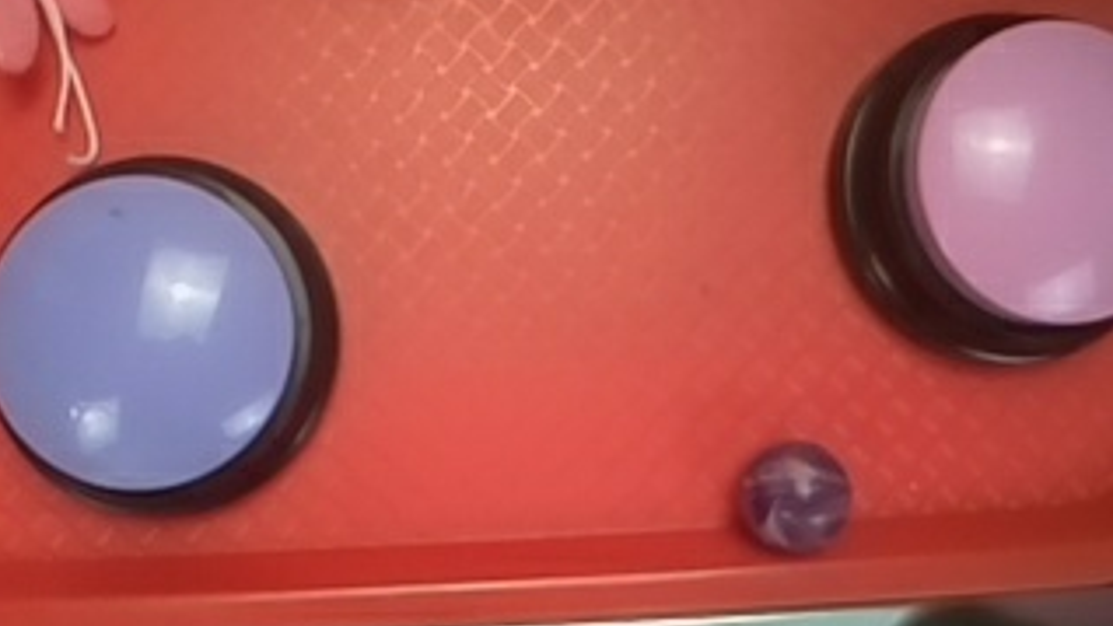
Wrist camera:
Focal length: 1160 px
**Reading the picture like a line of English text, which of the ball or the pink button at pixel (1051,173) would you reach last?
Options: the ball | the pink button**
the pink button

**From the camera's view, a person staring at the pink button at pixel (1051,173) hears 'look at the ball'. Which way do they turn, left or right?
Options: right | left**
left

